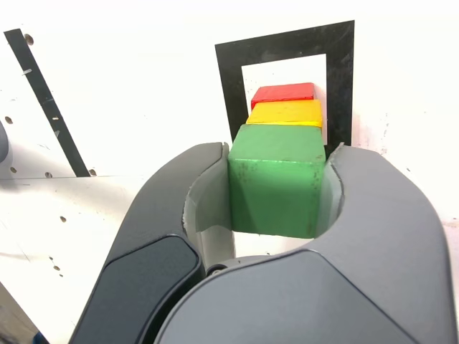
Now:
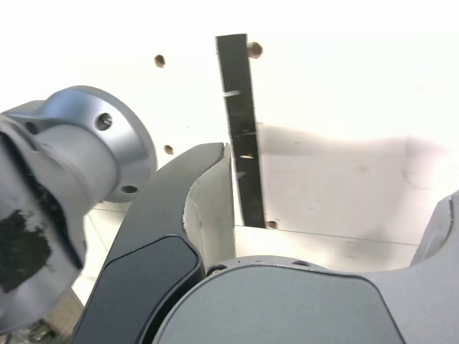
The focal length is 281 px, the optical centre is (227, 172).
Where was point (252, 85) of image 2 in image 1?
[37, 64]
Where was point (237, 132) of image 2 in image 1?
[43, 100]
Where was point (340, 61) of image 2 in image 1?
[75, 41]
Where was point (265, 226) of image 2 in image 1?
[89, 174]
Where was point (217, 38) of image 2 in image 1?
[4, 33]
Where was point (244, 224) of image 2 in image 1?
[76, 175]
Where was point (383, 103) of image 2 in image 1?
[110, 67]
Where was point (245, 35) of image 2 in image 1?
[19, 29]
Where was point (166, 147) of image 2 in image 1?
[6, 118]
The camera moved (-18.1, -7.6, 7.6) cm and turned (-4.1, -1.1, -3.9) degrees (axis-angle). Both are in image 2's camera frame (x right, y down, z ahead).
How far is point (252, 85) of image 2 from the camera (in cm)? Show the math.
Match in image 1: (37, 64)
Lens distortion: small
Corrected for the turn = (37, 64) rotated by (4.1, 1.1, 3.9) degrees = (47, 29)
Shift in x = 47 - 252 = -205 px
Pixels from centre = 47 - 227 = -180 px
Depth = (focal length * move right - pixels from centre * move ahead) / shift = (281 * (-18.1) - (-180) * 7.6) / (-205) = (-5086.1 - (-1368)) / (-205) = -3718.1 / (-205) = 18.1 cm
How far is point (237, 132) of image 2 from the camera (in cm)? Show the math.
Match in image 1: (43, 100)
Lens distortion: small
Corrected for the turn = (43, 100) rotated by (4.1, 1.1, 3.9) degrees = (53, 67)
Shift in x = 53 - 237 = -184 px
Pixels from centre = 53 - 227 = -174 px
Depth = (focal length * move right - pixels from centre * move ahead) / shift = (281 * (-18.1) - (-174) * 7.6) / (-184) = (-5086.1 - (-1322.4)) / (-184) = -3763.7 / (-184) = 20.5 cm
